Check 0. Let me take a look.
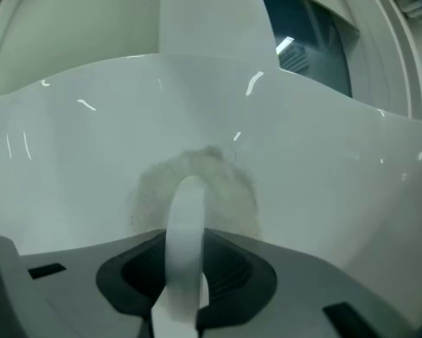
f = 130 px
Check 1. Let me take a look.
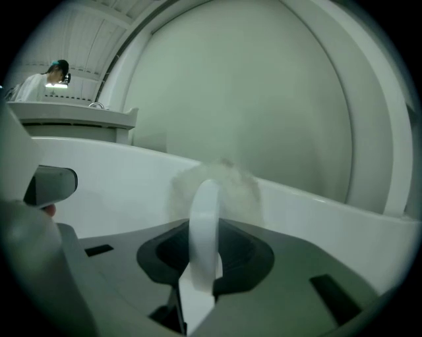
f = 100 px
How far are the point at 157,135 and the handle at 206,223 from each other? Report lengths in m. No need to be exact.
About 0.50 m

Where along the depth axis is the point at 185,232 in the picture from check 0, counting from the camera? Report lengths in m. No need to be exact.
About 0.09 m

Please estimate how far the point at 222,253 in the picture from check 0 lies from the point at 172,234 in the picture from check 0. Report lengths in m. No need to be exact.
About 0.04 m

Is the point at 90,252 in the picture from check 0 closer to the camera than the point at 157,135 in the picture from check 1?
Yes

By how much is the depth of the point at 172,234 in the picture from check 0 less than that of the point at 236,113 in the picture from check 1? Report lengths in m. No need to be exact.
0.23 m

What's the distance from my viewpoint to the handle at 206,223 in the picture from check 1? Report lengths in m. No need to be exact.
About 0.09 m

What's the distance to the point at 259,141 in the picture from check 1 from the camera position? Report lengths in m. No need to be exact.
About 0.30 m

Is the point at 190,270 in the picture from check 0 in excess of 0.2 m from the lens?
No

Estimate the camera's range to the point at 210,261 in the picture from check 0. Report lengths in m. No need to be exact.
About 0.09 m

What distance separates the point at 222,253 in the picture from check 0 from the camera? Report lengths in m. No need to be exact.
About 0.08 m

